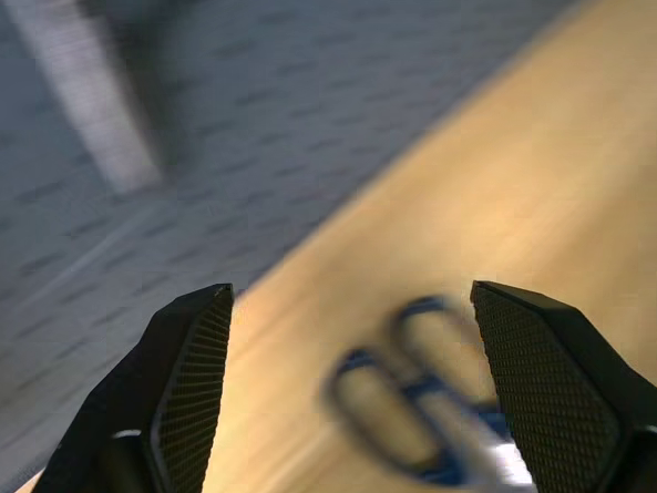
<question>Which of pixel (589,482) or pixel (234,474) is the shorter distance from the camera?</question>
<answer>Pixel (589,482).</answer>
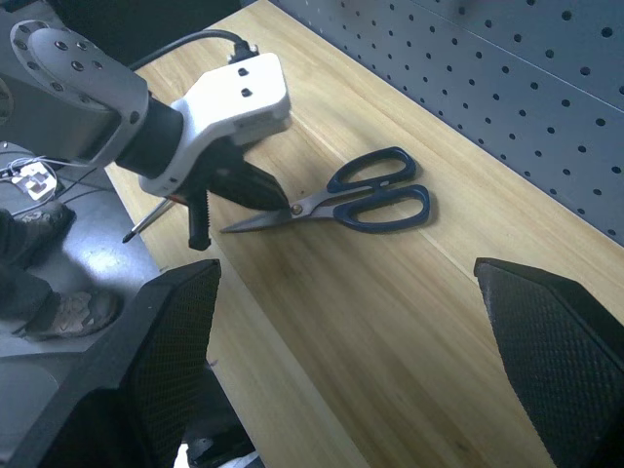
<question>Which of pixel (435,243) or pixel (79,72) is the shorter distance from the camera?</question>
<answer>Pixel (79,72).</answer>
